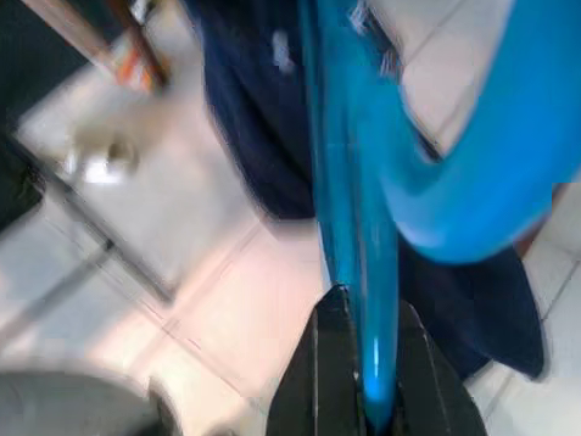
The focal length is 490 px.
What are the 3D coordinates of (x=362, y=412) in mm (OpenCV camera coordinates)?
(10, 27, 68)

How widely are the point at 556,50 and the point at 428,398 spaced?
0.048m

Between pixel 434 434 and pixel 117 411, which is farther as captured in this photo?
pixel 117 411

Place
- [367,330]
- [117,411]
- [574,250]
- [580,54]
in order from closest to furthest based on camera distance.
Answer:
[580,54] < [367,330] < [117,411] < [574,250]

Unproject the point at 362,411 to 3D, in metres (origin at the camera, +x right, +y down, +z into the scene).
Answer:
(0.010, 0.027, 0.069)

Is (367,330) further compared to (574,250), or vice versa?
(574,250)

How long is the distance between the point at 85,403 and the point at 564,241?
2.880ft

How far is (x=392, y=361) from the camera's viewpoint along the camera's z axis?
0.070 m

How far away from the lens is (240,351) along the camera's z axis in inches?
37.21

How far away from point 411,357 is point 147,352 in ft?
3.211

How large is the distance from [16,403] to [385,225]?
1.394ft

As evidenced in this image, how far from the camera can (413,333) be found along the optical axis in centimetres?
8.0

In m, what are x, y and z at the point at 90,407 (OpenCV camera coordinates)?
(-0.183, 0.174, 0.457)

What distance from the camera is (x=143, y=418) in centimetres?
52.0

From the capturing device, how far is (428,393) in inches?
2.73

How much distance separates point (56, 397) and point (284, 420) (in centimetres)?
43.3

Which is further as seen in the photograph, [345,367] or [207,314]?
[207,314]

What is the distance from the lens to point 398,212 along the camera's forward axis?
7.1cm

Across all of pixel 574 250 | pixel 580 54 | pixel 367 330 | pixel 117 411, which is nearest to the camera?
pixel 580 54

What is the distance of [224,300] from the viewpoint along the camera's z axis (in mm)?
1019

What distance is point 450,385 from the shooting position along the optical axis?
7.2 cm

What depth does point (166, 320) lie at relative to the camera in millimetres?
1010
